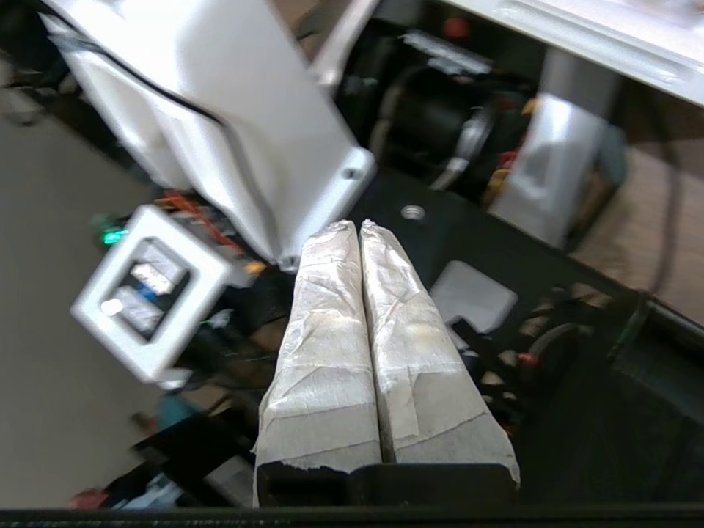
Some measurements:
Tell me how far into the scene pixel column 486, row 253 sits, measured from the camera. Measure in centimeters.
40.5 cm.

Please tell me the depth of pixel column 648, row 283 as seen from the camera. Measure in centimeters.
96.4 cm.

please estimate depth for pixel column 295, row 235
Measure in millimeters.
451 mm.

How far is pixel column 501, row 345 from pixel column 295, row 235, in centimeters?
20.6 cm.

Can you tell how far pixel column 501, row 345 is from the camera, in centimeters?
39.1 cm.

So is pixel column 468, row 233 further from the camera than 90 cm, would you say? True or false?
False.

